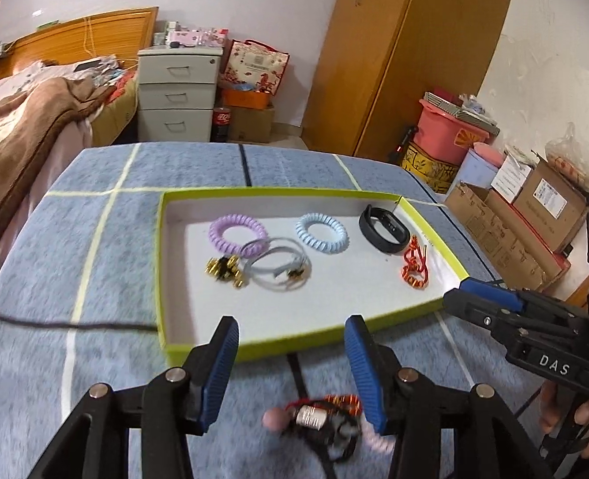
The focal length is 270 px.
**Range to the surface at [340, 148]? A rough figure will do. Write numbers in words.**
One thousand two hundred forty-five millimetres

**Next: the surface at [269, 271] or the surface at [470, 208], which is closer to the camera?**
The surface at [269, 271]

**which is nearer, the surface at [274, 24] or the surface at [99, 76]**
The surface at [99, 76]

